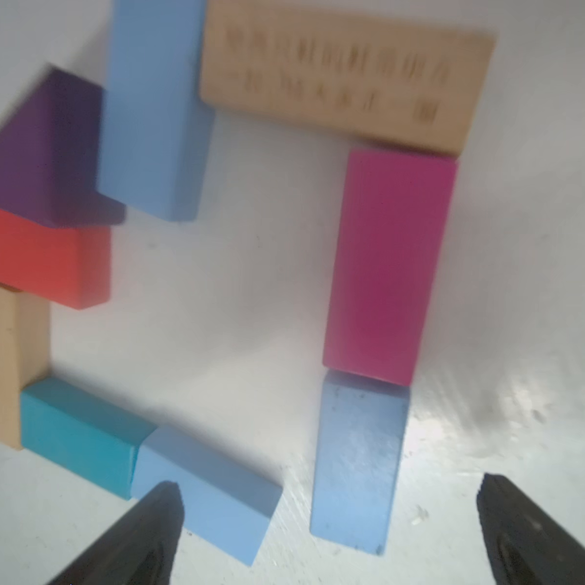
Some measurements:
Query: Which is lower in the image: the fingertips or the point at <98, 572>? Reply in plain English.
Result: The point at <98, 572> is lower in the image.
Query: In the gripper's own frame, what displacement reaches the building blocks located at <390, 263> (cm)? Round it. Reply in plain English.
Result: Using the gripper's own axes, the move from the fingertips to the building blocks located at <390, 263> is 2 cm to the right, 6 cm up and 2 cm forward.
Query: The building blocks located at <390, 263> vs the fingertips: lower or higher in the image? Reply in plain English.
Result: In the image, the building blocks located at <390, 263> appears higher than the fingertips.
